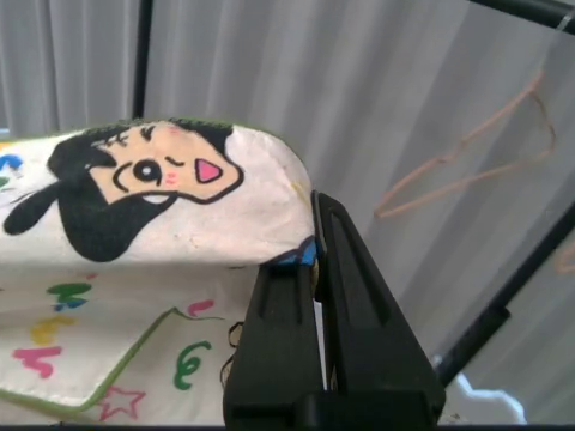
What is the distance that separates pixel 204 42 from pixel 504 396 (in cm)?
156.5

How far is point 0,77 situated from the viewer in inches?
65.53

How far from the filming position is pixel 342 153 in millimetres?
1219

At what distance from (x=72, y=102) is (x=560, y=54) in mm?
1650

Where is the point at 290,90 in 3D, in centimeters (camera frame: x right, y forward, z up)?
(0.9, 119.6, 38.7)

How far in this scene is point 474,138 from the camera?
102.9 cm

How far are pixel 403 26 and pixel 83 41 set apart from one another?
1125 mm

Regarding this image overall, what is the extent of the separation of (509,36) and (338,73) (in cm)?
42.6

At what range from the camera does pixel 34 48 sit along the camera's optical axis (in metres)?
1.51

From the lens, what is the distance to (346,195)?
126.6 cm

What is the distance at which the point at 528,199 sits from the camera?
102.2cm

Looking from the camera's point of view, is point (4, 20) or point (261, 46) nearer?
point (261, 46)

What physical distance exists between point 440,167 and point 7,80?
176.5cm

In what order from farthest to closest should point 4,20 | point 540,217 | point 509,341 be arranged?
point 4,20 → point 509,341 → point 540,217

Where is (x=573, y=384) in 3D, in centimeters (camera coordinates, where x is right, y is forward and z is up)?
(87.0, 118.5, -51.7)

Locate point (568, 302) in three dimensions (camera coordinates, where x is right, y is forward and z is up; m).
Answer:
(0.783, 1.086, -0.242)

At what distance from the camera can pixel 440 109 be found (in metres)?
1.04

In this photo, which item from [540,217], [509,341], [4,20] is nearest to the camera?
[540,217]

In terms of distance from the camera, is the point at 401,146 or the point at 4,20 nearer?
the point at 401,146

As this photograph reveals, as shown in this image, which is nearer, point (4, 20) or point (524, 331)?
point (524, 331)

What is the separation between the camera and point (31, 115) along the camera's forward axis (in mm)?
1674

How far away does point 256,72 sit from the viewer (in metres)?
1.22

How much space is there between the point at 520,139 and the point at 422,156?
242 millimetres
